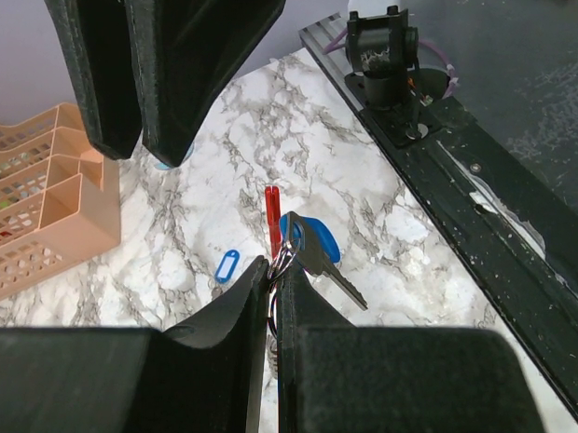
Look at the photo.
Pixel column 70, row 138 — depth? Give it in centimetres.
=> About 66.2 cm.
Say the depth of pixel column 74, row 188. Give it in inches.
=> Looks like 21.9 in.
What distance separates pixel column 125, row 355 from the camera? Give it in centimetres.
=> Somewhere near 3.2 cm.
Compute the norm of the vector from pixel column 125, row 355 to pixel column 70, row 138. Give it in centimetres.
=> Around 75.3 cm.
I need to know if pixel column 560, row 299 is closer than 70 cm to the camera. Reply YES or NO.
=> YES.
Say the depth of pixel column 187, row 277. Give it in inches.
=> About 19.2 in from the camera.
